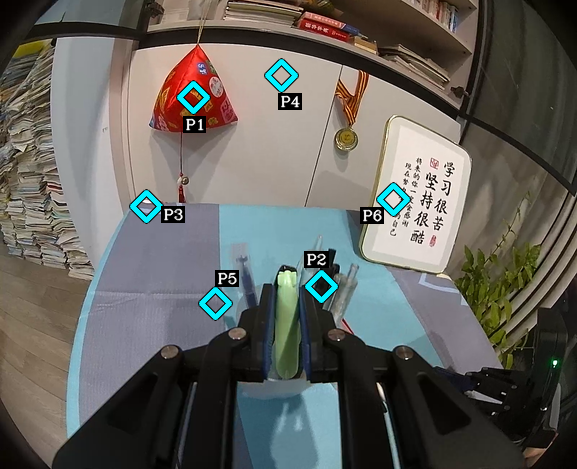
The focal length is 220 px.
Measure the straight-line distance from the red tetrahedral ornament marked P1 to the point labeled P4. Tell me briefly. The distance is about 23.1 cm.
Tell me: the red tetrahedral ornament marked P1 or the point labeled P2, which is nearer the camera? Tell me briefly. The point labeled P2 is nearer the lens.
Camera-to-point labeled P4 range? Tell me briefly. The depth is 42.0 cm.
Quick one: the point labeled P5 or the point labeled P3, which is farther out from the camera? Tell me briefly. Farther: the point labeled P3
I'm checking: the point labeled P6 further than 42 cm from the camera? no
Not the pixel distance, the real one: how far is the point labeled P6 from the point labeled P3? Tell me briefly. I'd say 41.6 cm.
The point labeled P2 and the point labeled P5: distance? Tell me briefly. Roughly 14.7 cm in a straight line.
